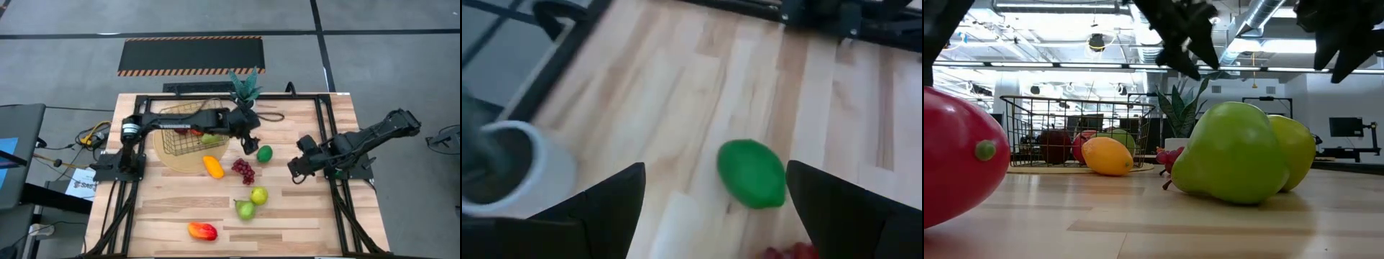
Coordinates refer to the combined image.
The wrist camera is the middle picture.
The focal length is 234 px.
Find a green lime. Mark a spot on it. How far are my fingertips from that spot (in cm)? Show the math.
Where the fingertips would meet: at (715, 172), depth ≈ 11.0 cm
Green lime: at (751, 173), depth ≈ 23.9 cm
Ahead = object depth - fingertip depth = 23.9 - 11.0 = 12.9 cm
Right of the fingertips ≈ 4.9 cm
Down from the fingertips ≈ 2.3 cm
Distance = √(ahead² + right² + down²) = √(12.9² + 4.9² + 2.3²) = 14.0 cm
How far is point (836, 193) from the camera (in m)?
0.074
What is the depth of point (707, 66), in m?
0.366
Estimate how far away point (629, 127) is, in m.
0.326
